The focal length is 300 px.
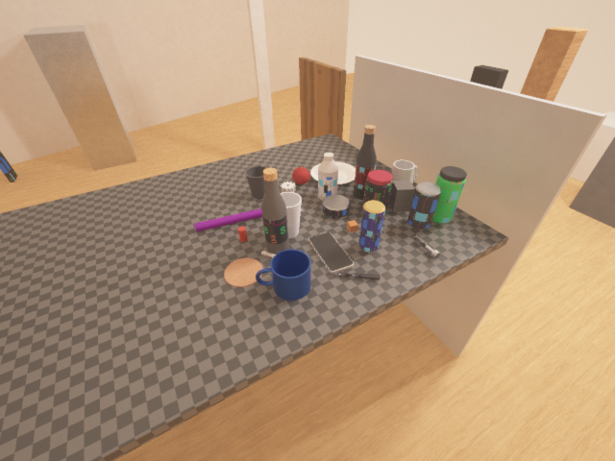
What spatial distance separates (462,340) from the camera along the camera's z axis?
127.9cm

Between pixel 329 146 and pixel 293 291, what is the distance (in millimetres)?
838

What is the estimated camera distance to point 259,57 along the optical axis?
213.8 centimetres

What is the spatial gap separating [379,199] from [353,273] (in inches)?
10.65

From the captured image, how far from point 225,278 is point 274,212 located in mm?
199

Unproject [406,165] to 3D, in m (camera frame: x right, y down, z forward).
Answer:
(0.322, -0.210, 0.969)

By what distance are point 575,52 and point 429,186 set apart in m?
1.17

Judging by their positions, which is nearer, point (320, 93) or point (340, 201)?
point (340, 201)

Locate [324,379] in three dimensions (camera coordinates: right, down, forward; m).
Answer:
(0.071, 0.634, 1.272)

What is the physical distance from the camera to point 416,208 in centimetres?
82.7

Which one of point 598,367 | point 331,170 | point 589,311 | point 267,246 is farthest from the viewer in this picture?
point 589,311

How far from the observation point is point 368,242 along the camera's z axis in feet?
2.51

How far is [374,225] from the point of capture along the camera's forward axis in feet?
2.39

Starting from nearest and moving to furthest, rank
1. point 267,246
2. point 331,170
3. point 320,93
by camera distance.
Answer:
1. point 267,246
2. point 331,170
3. point 320,93

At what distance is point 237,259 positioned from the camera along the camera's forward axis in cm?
77.1

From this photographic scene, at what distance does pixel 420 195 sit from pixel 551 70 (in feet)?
3.74

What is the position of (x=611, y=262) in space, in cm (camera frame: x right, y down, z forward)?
(180.0, 19.1, 177.3)

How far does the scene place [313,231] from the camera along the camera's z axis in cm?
86.0

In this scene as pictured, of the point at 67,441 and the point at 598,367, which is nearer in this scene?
the point at 67,441

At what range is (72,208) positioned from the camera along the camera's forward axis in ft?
3.18

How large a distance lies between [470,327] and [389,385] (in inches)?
16.03

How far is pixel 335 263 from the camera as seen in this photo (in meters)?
0.75

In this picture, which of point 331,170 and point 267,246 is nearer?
point 267,246
